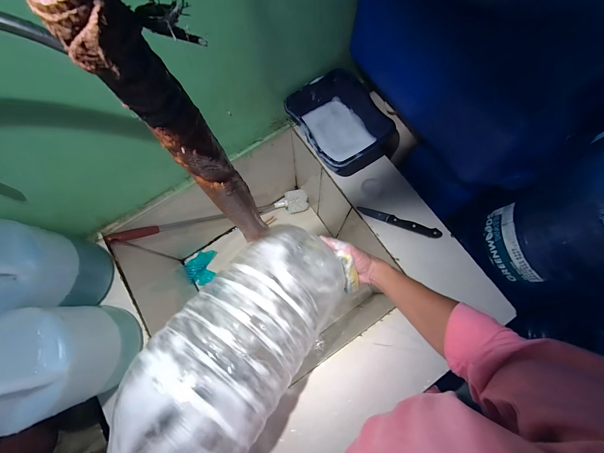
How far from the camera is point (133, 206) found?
0.59 m

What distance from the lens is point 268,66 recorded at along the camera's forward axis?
0.49 metres

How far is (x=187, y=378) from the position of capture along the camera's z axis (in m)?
0.29

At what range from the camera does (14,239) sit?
0.38 m

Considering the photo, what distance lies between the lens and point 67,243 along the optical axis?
1.481 feet

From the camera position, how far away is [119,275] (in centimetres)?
55.2

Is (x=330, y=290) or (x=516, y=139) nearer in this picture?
(x=516, y=139)

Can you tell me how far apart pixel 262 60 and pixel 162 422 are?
1.792ft

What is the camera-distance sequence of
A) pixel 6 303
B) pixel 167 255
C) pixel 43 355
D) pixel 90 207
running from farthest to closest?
pixel 167 255 → pixel 90 207 → pixel 6 303 → pixel 43 355

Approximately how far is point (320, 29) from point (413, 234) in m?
0.44

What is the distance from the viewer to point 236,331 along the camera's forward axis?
0.33 meters

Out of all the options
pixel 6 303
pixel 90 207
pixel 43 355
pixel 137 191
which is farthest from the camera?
pixel 137 191

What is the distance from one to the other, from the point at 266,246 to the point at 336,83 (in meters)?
0.42

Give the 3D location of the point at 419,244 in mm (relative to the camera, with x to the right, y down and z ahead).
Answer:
(251, 39, 561)

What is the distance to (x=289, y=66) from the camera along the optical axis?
20.32 inches

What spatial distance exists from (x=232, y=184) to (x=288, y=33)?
36.0cm

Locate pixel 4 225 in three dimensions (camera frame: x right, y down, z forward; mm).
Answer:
(-430, -1, 378)

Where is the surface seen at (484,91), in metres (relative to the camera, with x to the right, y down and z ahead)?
(0.267, -0.198, 0.383)

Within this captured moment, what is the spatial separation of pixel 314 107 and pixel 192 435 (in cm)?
62.0

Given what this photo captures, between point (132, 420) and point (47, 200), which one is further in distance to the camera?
point (47, 200)

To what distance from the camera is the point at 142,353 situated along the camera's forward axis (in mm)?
326

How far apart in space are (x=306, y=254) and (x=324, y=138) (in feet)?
0.91

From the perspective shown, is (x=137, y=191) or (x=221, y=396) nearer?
(x=221, y=396)
